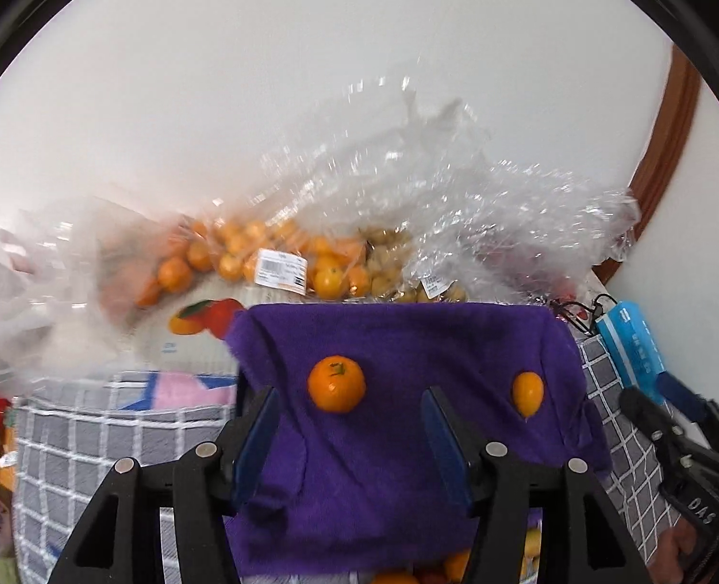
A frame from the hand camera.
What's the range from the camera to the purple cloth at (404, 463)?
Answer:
7.7 inches
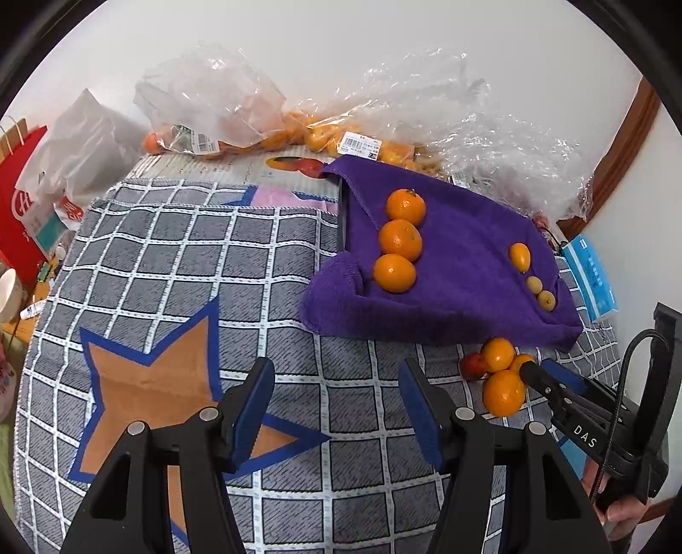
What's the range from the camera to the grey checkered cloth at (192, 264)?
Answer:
7.7 inches
